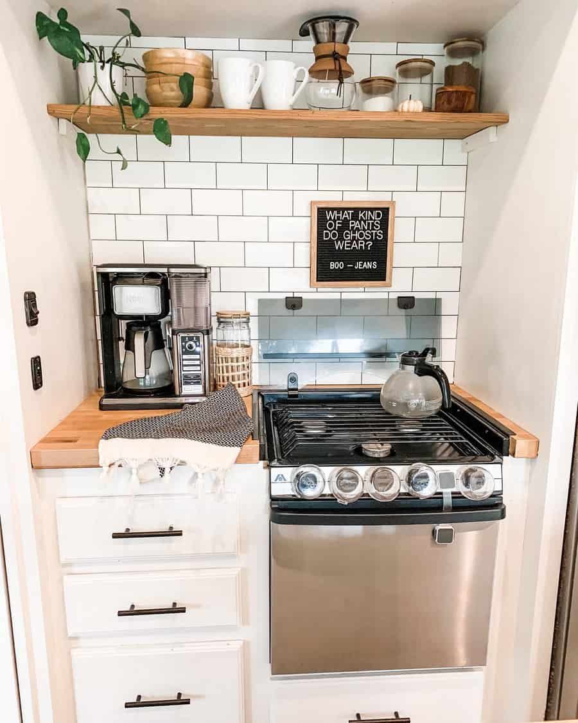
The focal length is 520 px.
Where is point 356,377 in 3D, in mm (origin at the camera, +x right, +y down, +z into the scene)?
(242, 58, 1886)

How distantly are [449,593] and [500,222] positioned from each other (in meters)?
1.04

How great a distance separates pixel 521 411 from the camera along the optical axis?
1412 millimetres

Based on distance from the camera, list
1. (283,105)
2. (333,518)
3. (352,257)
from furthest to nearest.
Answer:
(352,257) > (283,105) > (333,518)

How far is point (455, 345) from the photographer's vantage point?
1892 mm

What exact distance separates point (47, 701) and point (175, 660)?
13.1 inches

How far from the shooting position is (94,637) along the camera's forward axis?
138cm

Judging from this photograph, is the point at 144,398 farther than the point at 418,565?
Yes

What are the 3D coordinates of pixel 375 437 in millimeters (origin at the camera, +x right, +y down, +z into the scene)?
(239, 209, 1446)

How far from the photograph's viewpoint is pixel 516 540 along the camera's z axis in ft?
4.59

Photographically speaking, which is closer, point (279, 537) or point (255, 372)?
point (279, 537)

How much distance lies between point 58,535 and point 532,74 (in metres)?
1.68

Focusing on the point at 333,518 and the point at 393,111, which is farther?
the point at 393,111

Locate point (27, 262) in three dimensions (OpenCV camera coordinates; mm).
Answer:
(-634, -240, 1268)

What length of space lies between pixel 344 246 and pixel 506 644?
1294mm

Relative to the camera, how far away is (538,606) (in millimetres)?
1352

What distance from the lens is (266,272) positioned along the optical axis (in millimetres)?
1807

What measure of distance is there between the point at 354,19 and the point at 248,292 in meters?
0.86

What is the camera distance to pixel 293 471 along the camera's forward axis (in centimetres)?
127

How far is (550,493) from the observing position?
1.30 metres

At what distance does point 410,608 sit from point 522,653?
0.36 meters

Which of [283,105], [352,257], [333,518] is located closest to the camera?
[333,518]

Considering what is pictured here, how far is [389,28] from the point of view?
1589 millimetres
